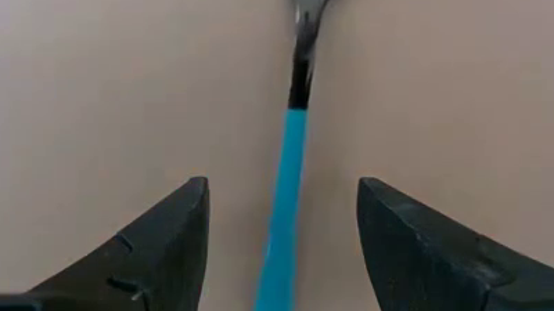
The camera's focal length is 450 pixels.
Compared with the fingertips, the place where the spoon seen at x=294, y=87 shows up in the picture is higher.
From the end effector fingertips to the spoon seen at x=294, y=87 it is 3.1 cm.
